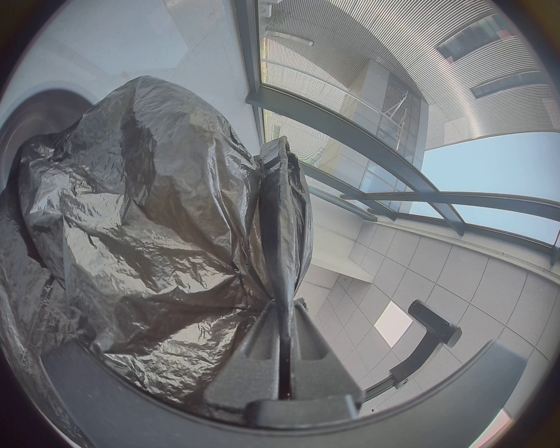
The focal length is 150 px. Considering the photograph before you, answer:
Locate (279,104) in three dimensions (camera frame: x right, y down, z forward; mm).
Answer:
(-8, -864, 916)

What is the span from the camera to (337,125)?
3.140 ft

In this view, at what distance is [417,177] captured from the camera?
0.98 m

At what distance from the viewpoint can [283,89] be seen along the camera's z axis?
874mm

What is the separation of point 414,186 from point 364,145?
568 millimetres

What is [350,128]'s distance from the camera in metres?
0.96

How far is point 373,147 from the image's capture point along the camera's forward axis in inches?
36.92

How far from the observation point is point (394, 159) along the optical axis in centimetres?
94.9

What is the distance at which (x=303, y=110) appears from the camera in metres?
0.93

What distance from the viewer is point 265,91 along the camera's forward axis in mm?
888

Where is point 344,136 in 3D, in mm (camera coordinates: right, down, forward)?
(471, -652, 978)

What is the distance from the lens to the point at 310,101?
911mm

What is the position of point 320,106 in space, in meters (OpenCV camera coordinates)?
(0.294, -0.871, 0.920)
